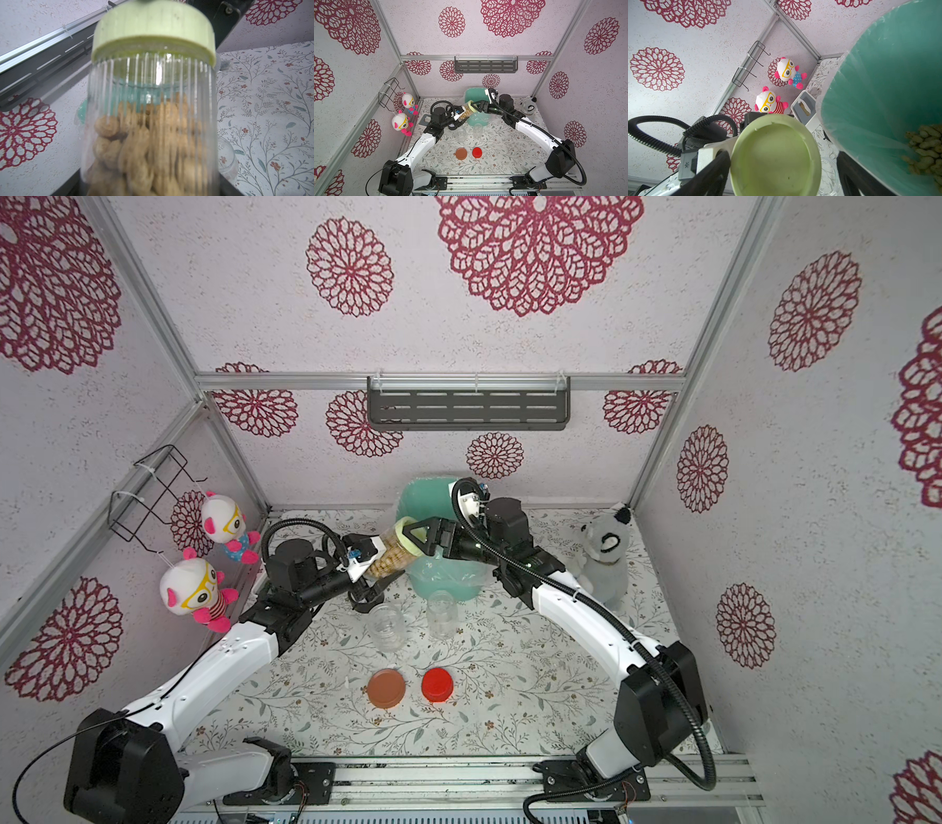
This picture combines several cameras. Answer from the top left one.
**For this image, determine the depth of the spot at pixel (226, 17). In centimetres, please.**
around 10.7 cm

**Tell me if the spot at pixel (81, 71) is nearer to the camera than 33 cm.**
no

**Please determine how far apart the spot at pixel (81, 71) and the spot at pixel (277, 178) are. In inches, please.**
around 25.0 in

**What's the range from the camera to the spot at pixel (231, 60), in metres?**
around 0.545 m

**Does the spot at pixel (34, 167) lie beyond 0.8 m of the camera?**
no

